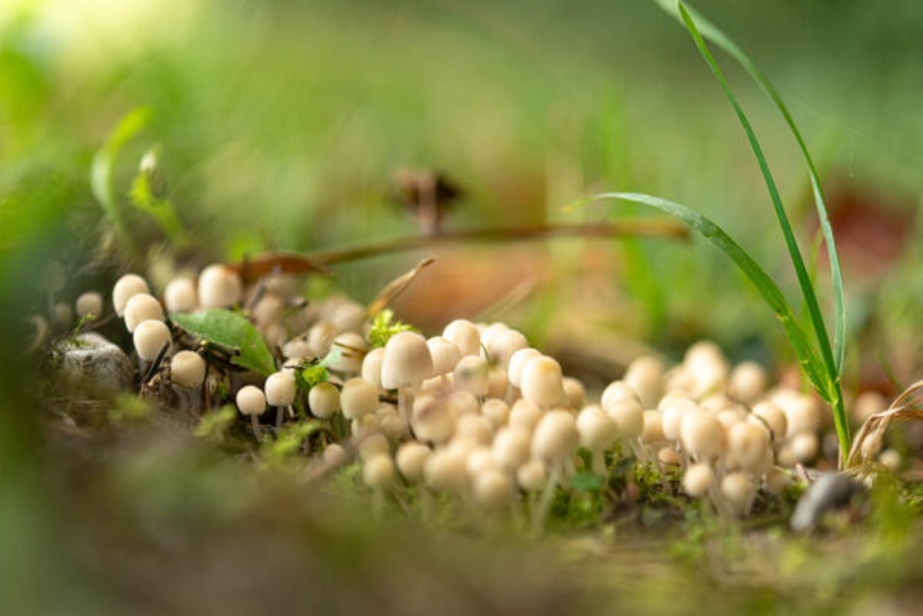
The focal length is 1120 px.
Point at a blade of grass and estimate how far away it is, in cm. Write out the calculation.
Pixel: (748, 270)
Edges: (603, 193), (831, 384)
Apparent size = √((831 − 603)² + (384 − 193)²) = 297 px
Physical size ≈ 5.7 cm
Depth = focal length × physical size / apparent size = 1120 × 5.7 / 297 = 21.5 cm
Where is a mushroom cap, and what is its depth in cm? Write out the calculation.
Pixel: (405, 361)
Edges: (391, 388), (419, 334)
Apparent size = √((419 − 391)² + (388 − 334)²) = 61 px
Physical size ≈ 1.1 cm
Depth = focal length × physical size / apparent size = 1120 × 1.1 / 61 = 20.2 cm
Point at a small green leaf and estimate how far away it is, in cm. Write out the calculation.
Pixel: (229, 336)
Edges: (171, 313), (274, 362)
Apparent size = √((274 − 171)² + (362 − 313)²) = 114 px
Physical size ≈ 2.2 cm
Depth = focal length × physical size / apparent size = 1120 × 2.2 / 114 = 21.6 cm
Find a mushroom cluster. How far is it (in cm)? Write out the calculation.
Pixel: (480, 401)
Edges: (80, 314), (899, 462)
Apparent size = √((899 − 80)² + (462 − 314)²) = 832 px
Physical size ≈ 15.5 cm
Depth = focal length × physical size / apparent size = 1120 × 15.5 / 832 = 20.9 cm
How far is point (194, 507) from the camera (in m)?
0.159
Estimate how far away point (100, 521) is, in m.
0.158
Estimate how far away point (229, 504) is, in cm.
16.0
